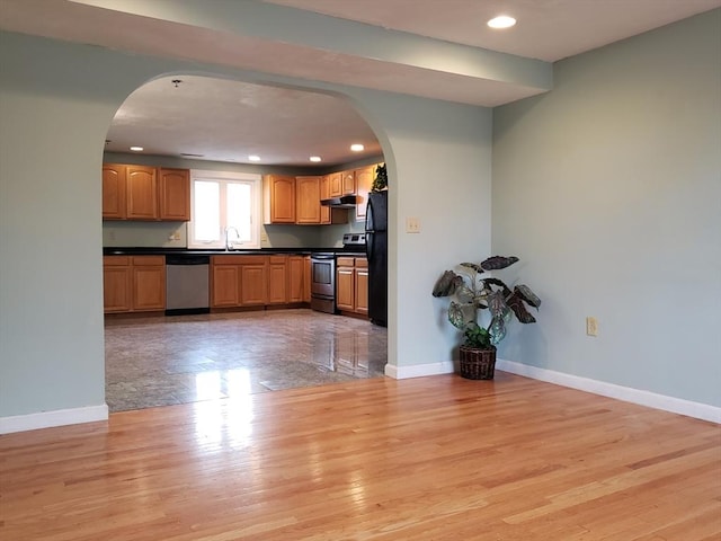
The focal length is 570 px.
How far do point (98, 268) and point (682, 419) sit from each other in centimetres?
323

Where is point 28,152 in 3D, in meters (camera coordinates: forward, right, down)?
(2.86, -1.66, -0.59)

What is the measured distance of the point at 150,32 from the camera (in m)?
2.74

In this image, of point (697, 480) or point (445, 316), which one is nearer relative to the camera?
point (697, 480)

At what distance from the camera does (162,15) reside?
8.47ft

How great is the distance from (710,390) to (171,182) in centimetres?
676

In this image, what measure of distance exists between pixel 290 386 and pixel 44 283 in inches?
63.8

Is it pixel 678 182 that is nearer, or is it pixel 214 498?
pixel 214 498

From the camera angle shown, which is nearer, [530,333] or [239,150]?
[530,333]

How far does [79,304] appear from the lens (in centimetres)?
301

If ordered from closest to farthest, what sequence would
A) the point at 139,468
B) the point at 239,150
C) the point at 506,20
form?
1. the point at 139,468
2. the point at 506,20
3. the point at 239,150

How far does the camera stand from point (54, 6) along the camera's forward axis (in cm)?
245

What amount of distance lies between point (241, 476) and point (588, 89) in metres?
3.09

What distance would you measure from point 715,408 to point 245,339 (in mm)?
4047

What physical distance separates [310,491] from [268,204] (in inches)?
268

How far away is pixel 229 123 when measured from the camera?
18.7 ft

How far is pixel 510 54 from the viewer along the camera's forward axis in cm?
367

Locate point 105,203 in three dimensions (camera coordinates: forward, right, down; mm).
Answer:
(7387, -3301, -867)

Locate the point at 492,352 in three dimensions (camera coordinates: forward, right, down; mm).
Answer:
(3994, 926, 571)

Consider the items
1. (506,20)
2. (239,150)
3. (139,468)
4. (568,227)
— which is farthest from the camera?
(239,150)

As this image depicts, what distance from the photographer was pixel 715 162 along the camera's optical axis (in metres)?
3.00

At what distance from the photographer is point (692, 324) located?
10.3 feet

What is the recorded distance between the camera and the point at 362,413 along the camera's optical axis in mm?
3205
